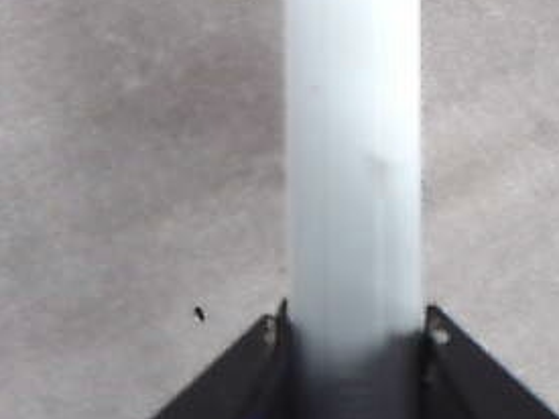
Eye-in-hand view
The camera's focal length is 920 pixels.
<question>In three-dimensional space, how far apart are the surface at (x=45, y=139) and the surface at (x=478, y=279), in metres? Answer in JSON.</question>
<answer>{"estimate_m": 0.157}</answer>
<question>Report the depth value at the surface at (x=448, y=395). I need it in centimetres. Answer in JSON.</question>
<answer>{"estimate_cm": 10.6}</answer>
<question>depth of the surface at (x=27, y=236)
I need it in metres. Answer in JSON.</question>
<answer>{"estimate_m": 0.317}</answer>
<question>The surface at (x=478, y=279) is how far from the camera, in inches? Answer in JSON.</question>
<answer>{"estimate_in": 12.4}</answer>
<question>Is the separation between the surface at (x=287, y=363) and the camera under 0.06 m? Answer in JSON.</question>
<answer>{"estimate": false}</answer>
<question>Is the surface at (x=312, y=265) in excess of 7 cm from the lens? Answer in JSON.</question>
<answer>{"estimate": true}</answer>
